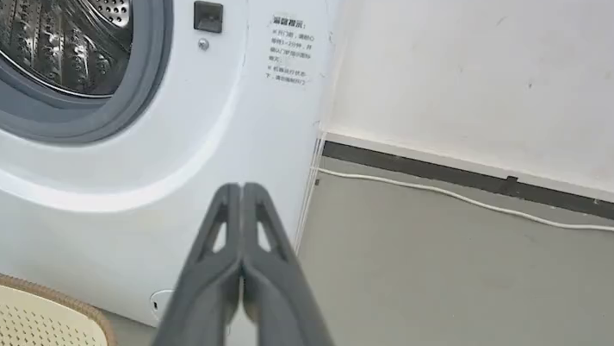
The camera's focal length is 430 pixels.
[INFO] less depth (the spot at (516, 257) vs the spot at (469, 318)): the spot at (469, 318)
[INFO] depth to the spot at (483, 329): 72.0 centimeters
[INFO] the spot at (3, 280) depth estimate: 45.6 centimeters
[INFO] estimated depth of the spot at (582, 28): 77.0 centimeters
